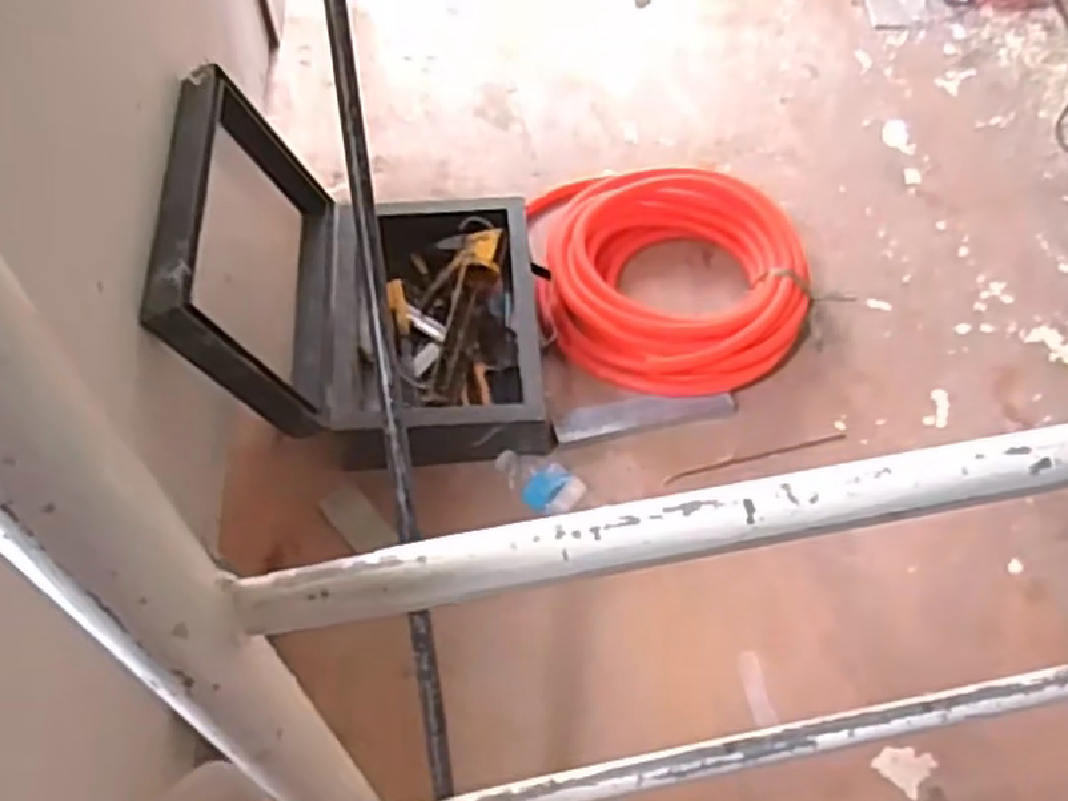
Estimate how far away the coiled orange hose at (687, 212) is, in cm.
142.0
